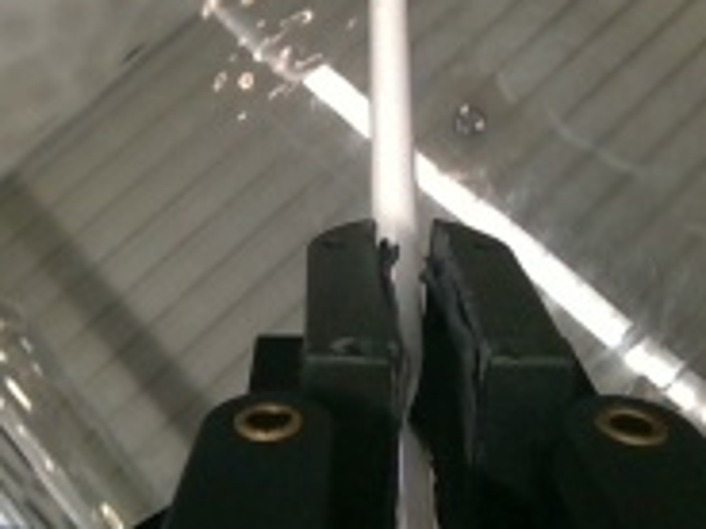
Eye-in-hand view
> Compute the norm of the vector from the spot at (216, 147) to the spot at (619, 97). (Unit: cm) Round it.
10 centimetres
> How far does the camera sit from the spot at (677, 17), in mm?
209 millimetres
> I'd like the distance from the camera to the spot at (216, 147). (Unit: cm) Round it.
21 centimetres
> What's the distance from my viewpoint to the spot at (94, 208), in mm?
207 millimetres
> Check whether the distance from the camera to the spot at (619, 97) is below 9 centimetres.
no
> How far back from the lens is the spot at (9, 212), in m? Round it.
0.21 metres
